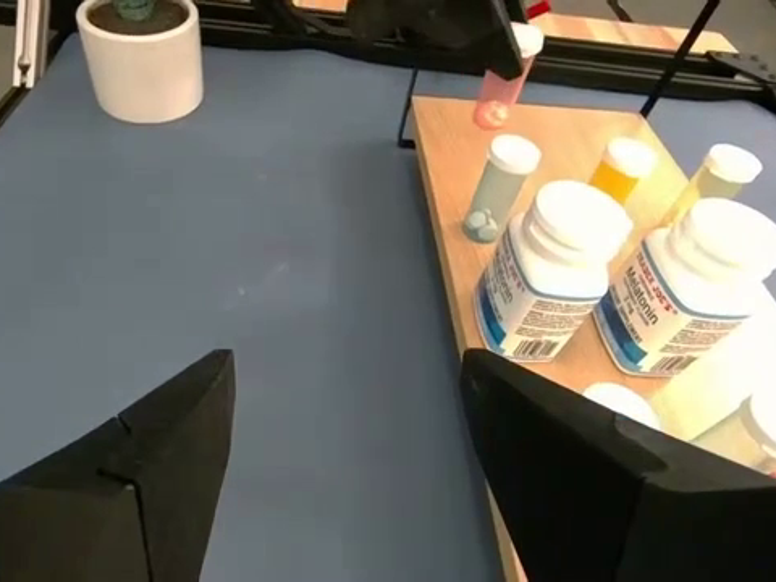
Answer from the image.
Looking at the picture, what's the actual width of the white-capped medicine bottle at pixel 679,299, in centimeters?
5.3cm.
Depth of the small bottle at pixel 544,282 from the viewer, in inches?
8.8in.
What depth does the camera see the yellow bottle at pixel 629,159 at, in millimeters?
283mm.
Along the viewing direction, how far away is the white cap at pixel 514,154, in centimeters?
27.8cm.
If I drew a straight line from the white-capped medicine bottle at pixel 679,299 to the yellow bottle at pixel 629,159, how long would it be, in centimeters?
9.3cm.
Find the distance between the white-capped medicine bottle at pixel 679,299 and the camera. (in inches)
9.0in.
